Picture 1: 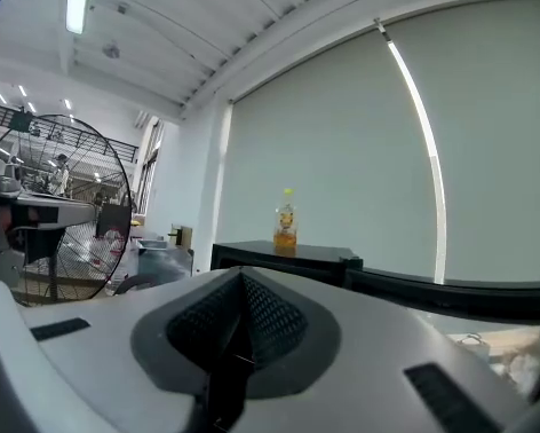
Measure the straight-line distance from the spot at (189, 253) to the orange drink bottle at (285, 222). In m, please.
1.49
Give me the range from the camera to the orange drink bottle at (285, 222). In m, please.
0.63
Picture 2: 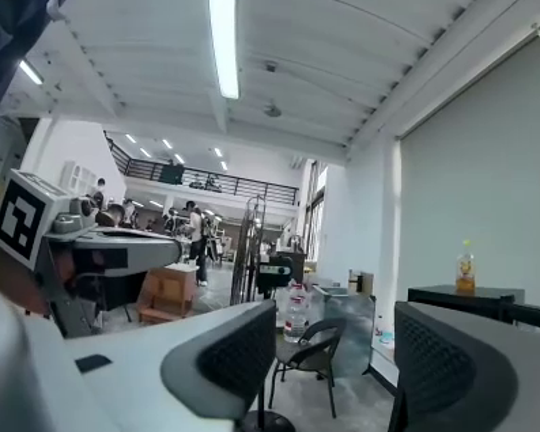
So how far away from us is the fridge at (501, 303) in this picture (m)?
0.33
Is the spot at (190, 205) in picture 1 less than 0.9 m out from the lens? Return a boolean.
False
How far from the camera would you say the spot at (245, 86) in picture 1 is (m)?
1.79
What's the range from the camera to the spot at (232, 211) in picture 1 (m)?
1.86
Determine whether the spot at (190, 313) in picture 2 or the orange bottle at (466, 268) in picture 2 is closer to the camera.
orange bottle at (466, 268) in picture 2
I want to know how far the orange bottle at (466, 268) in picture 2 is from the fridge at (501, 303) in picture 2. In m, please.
0.30
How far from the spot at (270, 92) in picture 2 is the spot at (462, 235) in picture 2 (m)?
2.84
